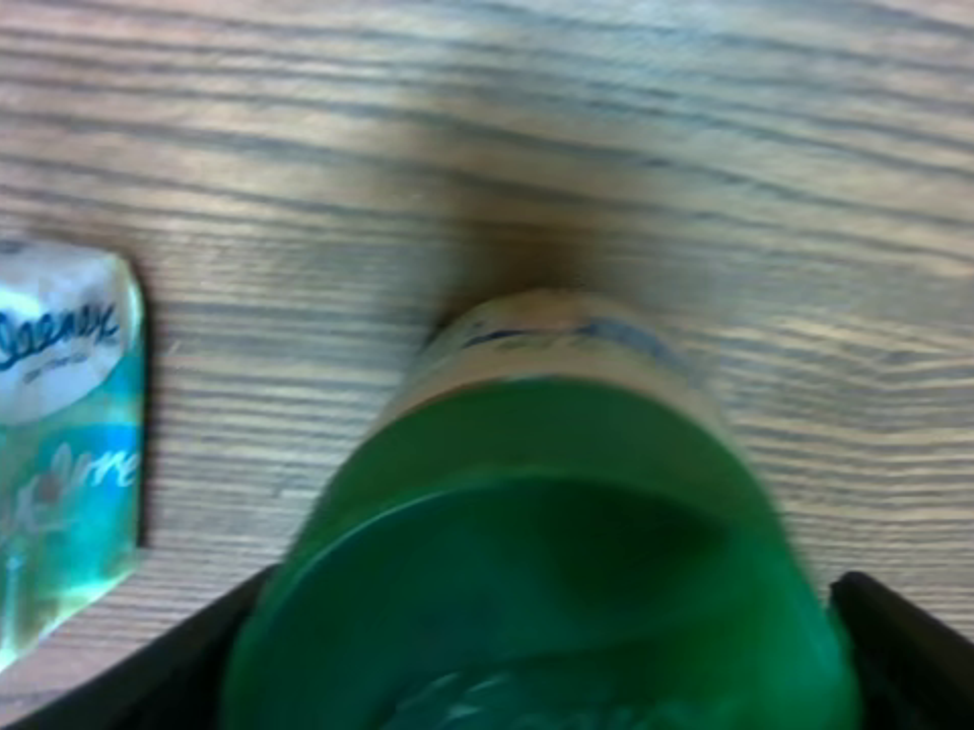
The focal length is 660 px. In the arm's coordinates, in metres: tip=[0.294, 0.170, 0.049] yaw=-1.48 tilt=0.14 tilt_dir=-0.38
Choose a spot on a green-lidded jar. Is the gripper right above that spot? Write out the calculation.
Green-lidded jar: pixel (538, 578)
Where the gripper would land: (568, 441)
Gap right in the image ≈ -0.006 m
Gap up in the image ≈ 0.023 m, after correcting for the viewing angle (in raw pixels, the point is below the landing spot)
Image right, in the arm's axes = (cos(yaw), sin(yaw)) = (cos(-1.48), sin(-1.48)) = (0.091, -0.996)
Image up, in the arm's axes = (-sin(yaw), cos(yaw)) = (0.996, 0.091)
Move = gap right × image right + gap up × image up = -0.006 × (0.091, -0.996) + 0.023 × (0.996, 0.091) = (0.022, 0.008) m
Target = tip + move = (0.294, 0.170) + (0.022, 0.008) = (0.316, 0.178) m
Distance to move = √(0.022² + 0.008²) = 0.023 m
Lined up (within 0.02 m)? 0.023 ≥ 0.02, so no
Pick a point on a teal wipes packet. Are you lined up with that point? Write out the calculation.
Teal wipes packet: pixel (43, 305)
Where the gripper would land: (568, 441)
Gap right in the image ≈ -0.088 m
Gap up in the image ≈ 0.038 m
Image right, in the arm's axes = (cos(yaw), sin(yaw)) = (cos(-1.48), sin(-1.48)) = (0.091, -0.996)
Image up, in the arm's axes = (-sin(yaw), cos(yaw)) = (0.996, 0.091)
Move = gap right × image right + gap up × image up = -0.088 × (0.091, -0.996) + 0.038 × (0.996, 0.091) = (0.030, 0.091) m
Target = tip + move = (0.294, 0.170) + (0.030, 0.091) = (0.324, 0.261) m
Distance to move = √(0.030² + 0.091²) = 0.096 m
Lined up (within 0.02 m)? 0.096 ≥ 0.02, so no
